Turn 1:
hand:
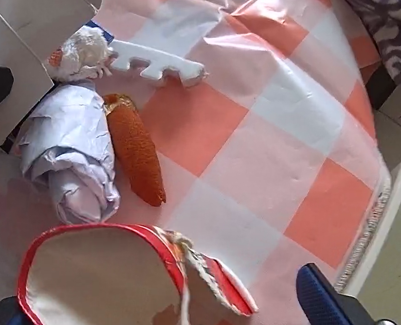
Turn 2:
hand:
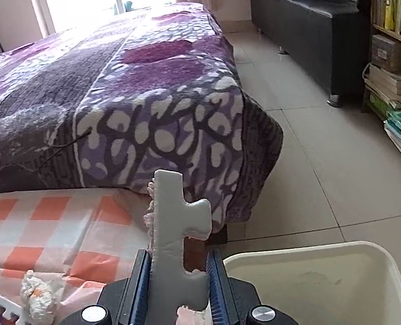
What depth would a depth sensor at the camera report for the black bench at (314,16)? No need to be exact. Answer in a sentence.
From the lens, the black bench at (314,16) is about 98 cm away.

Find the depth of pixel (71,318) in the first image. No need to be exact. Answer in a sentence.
From the lens, pixel (71,318) in the first image is about 8 cm away.

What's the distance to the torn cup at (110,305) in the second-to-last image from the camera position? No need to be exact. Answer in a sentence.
The torn cup at (110,305) in the second-to-last image has a depth from the camera of 8 cm.

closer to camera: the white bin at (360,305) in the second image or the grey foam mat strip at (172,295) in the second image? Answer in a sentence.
Between the white bin at (360,305) in the second image and the grey foam mat strip at (172,295) in the second image, the one that comes first in depth is the grey foam mat strip.

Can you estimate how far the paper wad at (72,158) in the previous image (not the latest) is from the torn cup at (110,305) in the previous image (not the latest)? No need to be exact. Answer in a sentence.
The straight-line distance between the torn cup at (110,305) in the previous image (not the latest) and the paper wad at (72,158) in the previous image (not the latest) is 7 cm.

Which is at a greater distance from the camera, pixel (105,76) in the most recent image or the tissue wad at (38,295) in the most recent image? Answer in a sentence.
Given pixel (105,76) in the most recent image and the tissue wad at (38,295) in the most recent image, the farther one from the lens is pixel (105,76) in the most recent image.

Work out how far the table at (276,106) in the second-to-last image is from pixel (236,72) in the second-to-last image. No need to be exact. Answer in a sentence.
Between the table at (276,106) in the second-to-last image and pixel (236,72) in the second-to-last image, the distance is 4 cm.

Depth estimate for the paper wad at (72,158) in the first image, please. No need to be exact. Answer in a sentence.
The paper wad at (72,158) in the first image has a depth from the camera of 12 cm.

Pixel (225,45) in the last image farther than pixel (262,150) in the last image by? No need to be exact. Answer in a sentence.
The difference in camera distance, pixel (225,45) in the last image minus pixel (262,150) in the last image, is 24 cm.

